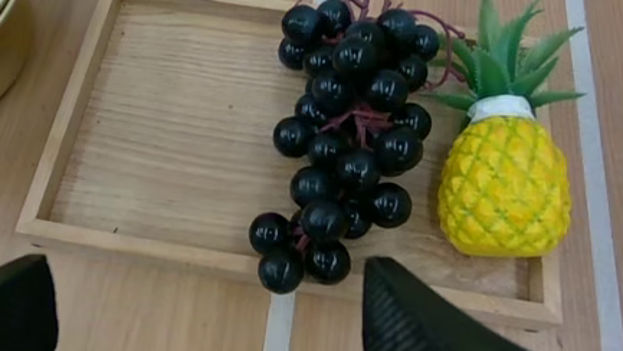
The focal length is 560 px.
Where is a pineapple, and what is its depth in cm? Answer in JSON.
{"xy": [502, 196], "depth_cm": 23.9}
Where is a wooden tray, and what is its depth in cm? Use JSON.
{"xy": [160, 166], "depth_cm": 30.0}
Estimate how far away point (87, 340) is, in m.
0.27
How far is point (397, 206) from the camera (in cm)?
25.0
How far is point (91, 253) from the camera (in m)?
0.29
